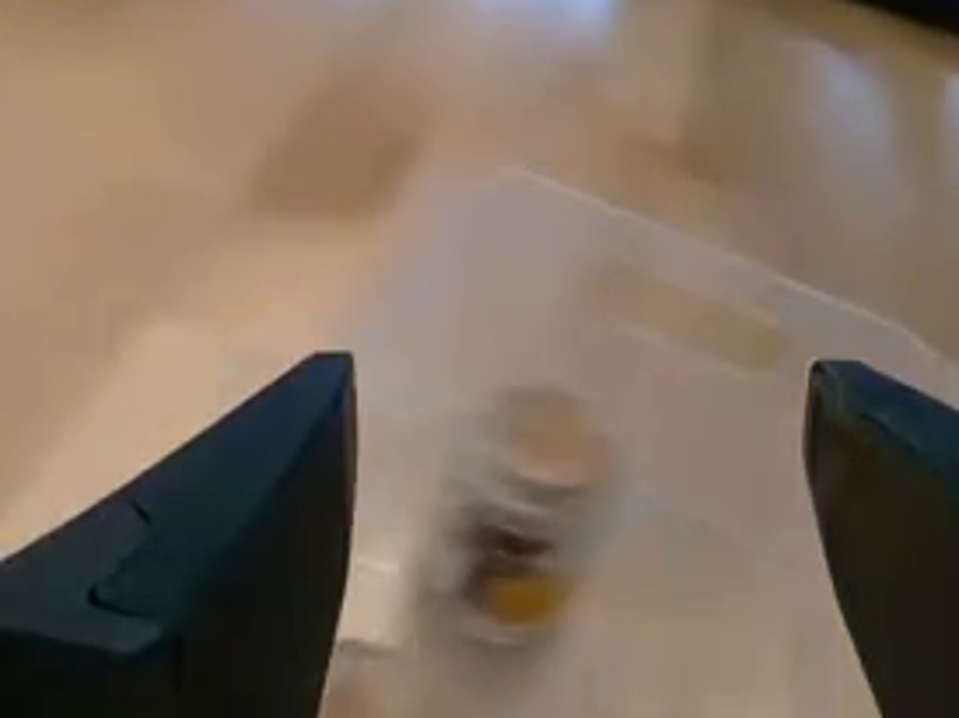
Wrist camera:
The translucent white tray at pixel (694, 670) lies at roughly 11 in from the camera.
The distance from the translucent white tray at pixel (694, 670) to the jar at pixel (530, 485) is 3 in.
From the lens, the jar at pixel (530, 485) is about 10 in away.
